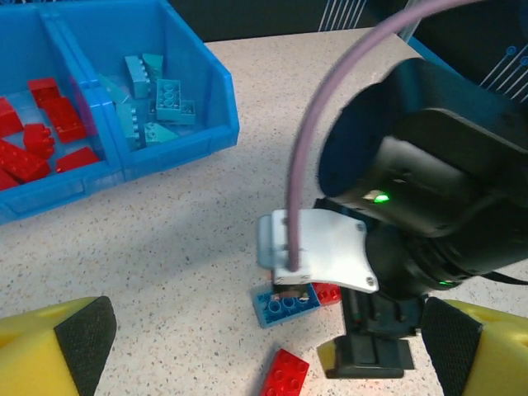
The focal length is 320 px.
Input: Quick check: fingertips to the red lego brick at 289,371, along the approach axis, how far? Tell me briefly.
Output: About 123 millimetres, forward only.
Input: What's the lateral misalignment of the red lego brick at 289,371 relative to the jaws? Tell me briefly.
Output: About 20 millimetres right.
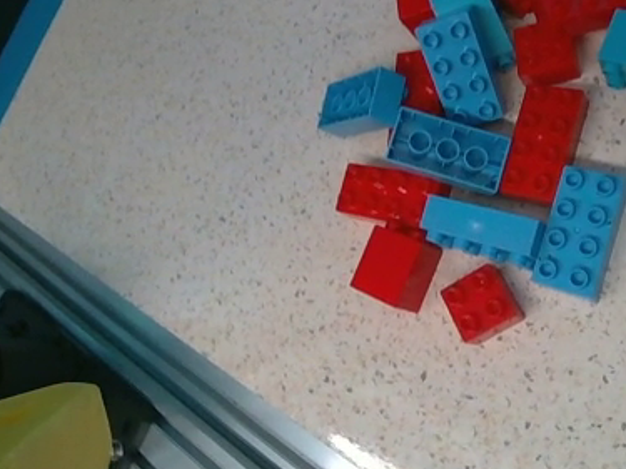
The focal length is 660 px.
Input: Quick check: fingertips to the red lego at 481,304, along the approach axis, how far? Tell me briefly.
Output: About 209 millimetres, forward only.
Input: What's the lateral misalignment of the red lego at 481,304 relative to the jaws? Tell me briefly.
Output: About 55 millimetres right.
